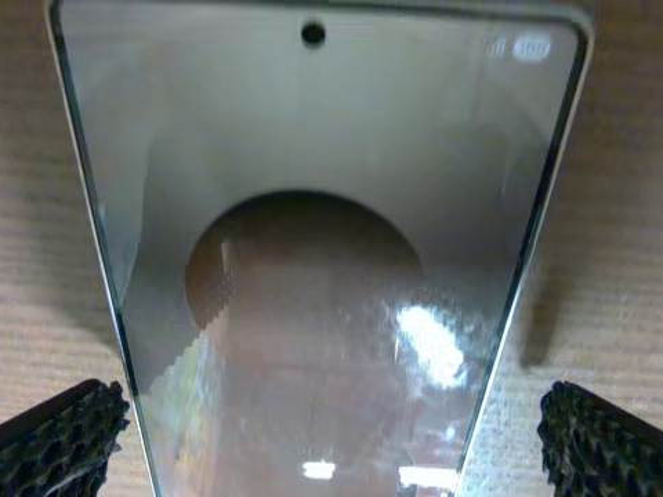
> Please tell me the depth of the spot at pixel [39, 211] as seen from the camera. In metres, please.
About 0.087 m
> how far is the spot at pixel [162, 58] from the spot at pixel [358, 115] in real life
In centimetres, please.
About 3.1 cm
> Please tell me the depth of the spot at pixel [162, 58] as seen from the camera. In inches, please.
About 2.7 in
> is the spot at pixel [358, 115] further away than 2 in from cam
Yep
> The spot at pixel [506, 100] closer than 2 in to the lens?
Nope
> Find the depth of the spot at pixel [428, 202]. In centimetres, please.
About 7.8 cm
